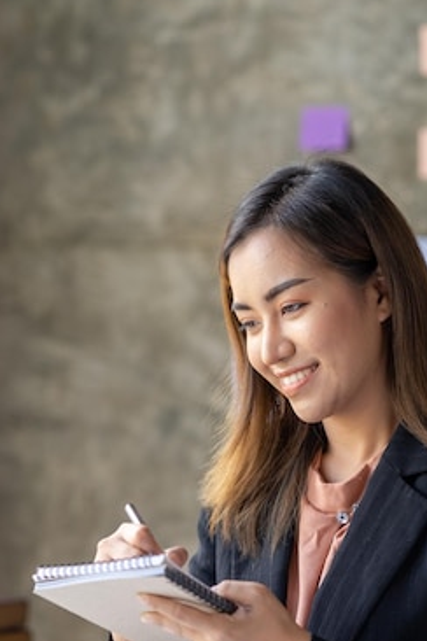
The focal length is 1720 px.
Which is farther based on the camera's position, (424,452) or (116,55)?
(116,55)

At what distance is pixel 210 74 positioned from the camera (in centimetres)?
414

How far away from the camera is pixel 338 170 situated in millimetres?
2269

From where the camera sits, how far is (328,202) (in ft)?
7.30

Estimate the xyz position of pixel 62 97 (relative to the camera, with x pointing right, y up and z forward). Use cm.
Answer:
(-37, 54, 422)

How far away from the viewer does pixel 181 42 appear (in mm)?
4160

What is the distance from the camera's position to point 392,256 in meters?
2.20

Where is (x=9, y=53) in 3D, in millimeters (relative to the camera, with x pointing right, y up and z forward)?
(-500, 655, 4255)

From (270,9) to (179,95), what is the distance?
0.98 feet

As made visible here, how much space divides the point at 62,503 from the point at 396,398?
207 cm

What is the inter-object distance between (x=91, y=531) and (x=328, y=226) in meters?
2.09

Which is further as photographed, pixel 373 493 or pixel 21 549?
pixel 21 549

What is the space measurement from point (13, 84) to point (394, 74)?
37.1 inches

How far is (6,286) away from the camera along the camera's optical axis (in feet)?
13.9

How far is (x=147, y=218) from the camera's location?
4152mm

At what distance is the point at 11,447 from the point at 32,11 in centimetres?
107

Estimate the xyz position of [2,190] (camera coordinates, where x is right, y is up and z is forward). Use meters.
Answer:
(-0.52, 0.32, 4.24)

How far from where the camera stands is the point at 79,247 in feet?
13.8

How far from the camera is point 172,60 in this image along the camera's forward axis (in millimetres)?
4164

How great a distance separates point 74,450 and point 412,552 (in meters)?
2.15

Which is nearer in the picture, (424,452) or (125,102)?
(424,452)
